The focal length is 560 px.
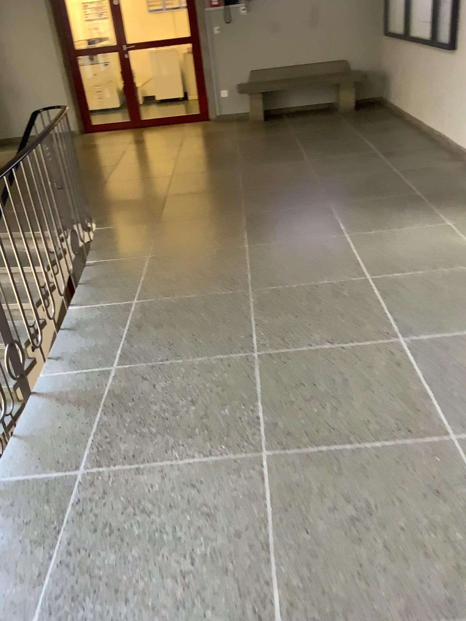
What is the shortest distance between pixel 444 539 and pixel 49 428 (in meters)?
1.56

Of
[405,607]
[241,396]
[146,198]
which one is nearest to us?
[405,607]

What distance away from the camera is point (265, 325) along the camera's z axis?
289 cm

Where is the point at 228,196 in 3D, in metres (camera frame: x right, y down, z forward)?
(-0.04, -0.99, 4.83)

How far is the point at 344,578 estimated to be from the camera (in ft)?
5.28

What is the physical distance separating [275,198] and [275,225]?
598mm

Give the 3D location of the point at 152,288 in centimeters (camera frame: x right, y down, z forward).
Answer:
(-49, -14, 342)

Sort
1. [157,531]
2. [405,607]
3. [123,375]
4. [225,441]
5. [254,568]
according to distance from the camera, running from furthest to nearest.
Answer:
[123,375] > [225,441] > [157,531] > [254,568] > [405,607]

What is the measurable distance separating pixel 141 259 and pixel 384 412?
2163 mm

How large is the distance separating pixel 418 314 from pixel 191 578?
67.6 inches

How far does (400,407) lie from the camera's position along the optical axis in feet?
7.26

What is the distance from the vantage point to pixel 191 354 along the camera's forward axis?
8.98 feet

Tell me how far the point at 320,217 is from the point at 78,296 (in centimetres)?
186

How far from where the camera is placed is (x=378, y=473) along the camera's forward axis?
1931 mm

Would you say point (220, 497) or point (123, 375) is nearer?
point (220, 497)

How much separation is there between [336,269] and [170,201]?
2.03 m

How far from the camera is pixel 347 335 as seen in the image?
8.90 ft

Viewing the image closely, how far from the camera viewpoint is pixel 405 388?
7.58 feet

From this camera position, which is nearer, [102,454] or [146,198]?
[102,454]

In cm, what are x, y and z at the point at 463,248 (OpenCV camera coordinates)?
(141, -38, 341)

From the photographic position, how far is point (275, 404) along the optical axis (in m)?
2.33

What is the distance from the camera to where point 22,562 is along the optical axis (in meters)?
1.78

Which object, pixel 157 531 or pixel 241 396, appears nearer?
pixel 157 531
